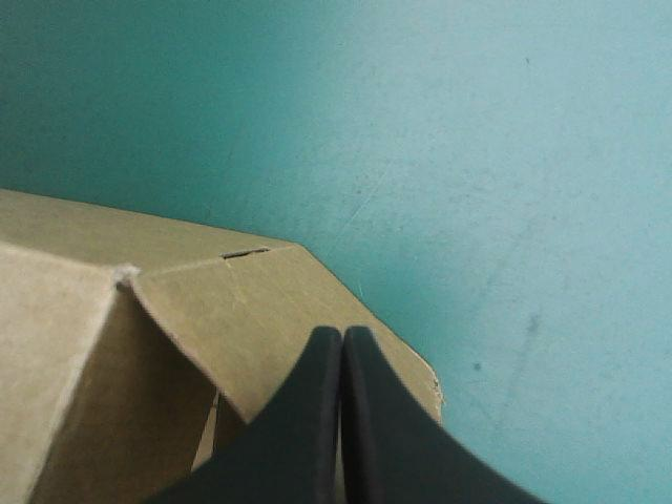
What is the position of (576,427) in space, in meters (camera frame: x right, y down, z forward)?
(0.128, 0.106, 0.278)

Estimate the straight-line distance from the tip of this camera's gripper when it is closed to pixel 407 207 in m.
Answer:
0.18

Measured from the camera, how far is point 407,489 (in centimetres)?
6.2

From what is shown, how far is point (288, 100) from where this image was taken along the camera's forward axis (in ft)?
1.00

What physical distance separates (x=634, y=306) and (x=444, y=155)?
128 mm

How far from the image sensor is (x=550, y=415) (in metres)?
0.28

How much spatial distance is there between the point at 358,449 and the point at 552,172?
247 millimetres

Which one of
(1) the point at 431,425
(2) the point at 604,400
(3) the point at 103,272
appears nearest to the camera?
(1) the point at 431,425

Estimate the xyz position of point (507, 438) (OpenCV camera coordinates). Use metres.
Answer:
(0.093, 0.113, 0.281)

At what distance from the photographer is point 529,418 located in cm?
28.1

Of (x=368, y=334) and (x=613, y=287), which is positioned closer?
(x=368, y=334)

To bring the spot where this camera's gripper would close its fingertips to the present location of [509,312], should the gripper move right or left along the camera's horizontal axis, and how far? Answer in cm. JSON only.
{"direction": "right", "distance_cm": 9.4}

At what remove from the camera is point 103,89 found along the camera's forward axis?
317 mm

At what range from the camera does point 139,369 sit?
0.430ft

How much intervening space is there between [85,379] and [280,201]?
198 millimetres

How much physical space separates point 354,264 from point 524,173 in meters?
0.11

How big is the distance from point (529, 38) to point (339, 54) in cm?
10.6

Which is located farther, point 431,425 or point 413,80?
point 413,80

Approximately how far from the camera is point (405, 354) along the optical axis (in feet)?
0.91

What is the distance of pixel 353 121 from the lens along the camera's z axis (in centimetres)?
29.8

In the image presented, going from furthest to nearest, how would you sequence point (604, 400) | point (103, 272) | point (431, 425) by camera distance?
point (604, 400) → point (103, 272) → point (431, 425)

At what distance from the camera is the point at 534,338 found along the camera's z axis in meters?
0.28

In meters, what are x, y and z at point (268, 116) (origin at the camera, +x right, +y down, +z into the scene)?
(-0.039, -0.066, 0.304)

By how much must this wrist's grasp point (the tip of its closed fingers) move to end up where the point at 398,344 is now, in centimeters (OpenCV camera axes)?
(3.3, 3.1, 15.9)

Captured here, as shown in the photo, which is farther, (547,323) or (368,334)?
(547,323)

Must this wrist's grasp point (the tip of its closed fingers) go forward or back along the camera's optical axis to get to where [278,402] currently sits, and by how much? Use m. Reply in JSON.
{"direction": "back", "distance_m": 0.037}

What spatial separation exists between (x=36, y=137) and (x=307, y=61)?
0.566 ft
